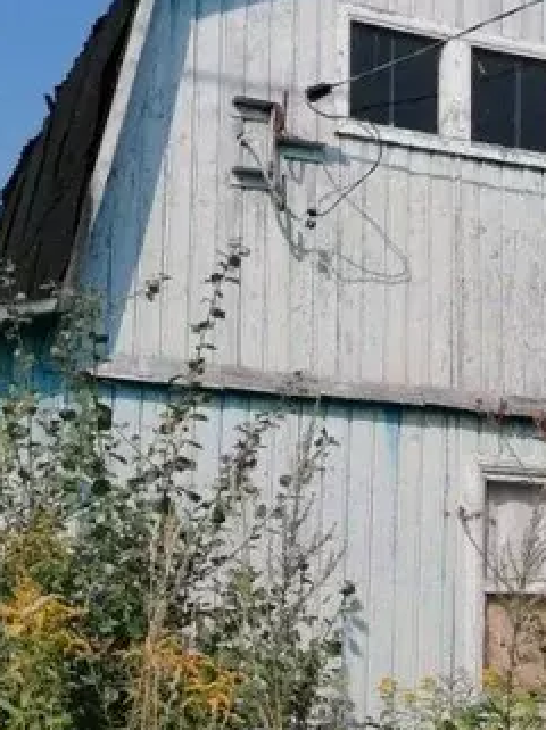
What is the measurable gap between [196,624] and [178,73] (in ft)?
13.3

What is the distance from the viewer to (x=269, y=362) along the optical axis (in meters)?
8.26

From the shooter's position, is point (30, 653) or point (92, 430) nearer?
point (30, 653)

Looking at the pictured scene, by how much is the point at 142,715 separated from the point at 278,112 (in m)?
6.07

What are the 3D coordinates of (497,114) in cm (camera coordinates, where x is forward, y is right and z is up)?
(932, 136, 152)

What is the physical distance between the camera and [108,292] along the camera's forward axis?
25.6ft

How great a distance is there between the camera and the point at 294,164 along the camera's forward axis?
8.57 metres

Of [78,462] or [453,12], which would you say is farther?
[453,12]

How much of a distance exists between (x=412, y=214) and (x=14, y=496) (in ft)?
10.7

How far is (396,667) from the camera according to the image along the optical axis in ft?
27.0

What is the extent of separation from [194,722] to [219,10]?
5.68 meters

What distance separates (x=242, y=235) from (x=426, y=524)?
1.91 meters

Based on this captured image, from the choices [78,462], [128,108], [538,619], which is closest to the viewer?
[538,619]

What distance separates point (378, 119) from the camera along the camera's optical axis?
8892mm

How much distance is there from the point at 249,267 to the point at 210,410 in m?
0.85

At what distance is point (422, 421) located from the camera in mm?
8617

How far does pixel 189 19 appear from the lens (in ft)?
27.5

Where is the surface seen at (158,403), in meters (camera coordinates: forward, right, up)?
(7.91, -0.60, -0.20)

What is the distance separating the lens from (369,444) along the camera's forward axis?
8.43 meters

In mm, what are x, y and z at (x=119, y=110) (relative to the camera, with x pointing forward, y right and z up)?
(7758, -772, 1278)

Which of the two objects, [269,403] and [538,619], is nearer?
[538,619]

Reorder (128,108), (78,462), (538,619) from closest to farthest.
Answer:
1. (538,619)
2. (78,462)
3. (128,108)

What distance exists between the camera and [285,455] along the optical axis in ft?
26.8
